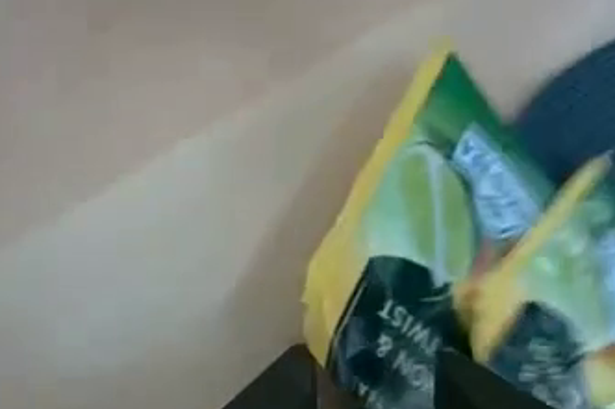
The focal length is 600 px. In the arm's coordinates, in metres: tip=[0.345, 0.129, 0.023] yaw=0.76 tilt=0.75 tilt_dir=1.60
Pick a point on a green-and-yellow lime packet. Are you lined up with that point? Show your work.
Green-and-yellow lime packet: at (415, 250)
Where the gripper would land if it went straight down: (384, 374)
Offset right in the picture ~ 0.006 m
Offset up in the picture ~ 0.024 m
Picture right, in the arm's axes = (cos(yaw), sin(yaw)) = (cos(0.76), sin(0.76)) = (0.725, 0.689)
Picture up, in the arm's axes = (-sin(yaw), cos(yaw)) = (-0.689, 0.725)
Move = offset right * picture right + offset up * picture up = 0.006 * (0.725, 0.689) + 0.024 * (-0.689, 0.725) = (-0.012, 0.022) m
Target = tip + move = (0.345, 0.129) + (-0.012, 0.022) = (0.333, 0.151) m
Distance to move = sqrt((-0.012)**2 + 0.022**2) = 0.025 m
Lined up (within 0.02 m)? 0.025 >= 0.02, so no
